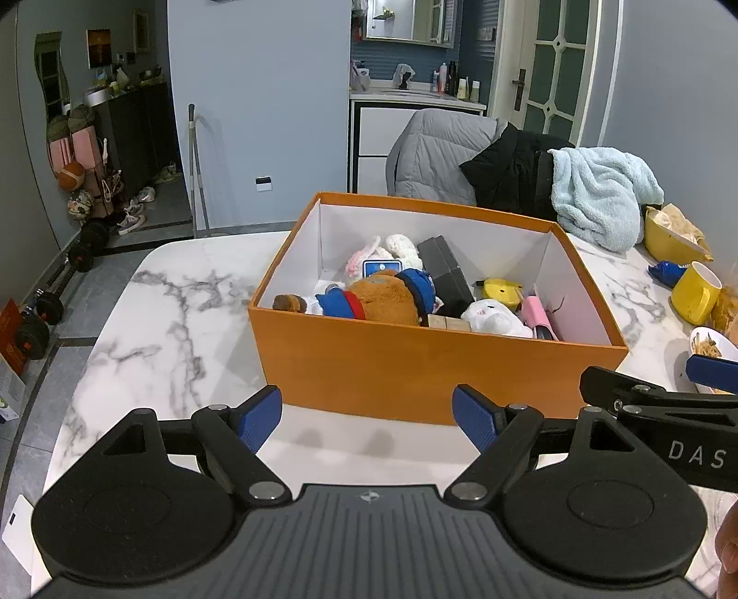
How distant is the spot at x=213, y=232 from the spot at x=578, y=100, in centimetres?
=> 172.1 cm
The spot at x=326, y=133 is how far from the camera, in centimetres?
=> 145.5 cm
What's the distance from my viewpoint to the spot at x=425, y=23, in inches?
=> 59.6 in
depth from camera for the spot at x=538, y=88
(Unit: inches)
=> 46.0 in
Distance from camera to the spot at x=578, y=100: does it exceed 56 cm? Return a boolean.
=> True
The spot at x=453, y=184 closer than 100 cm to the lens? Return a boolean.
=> True
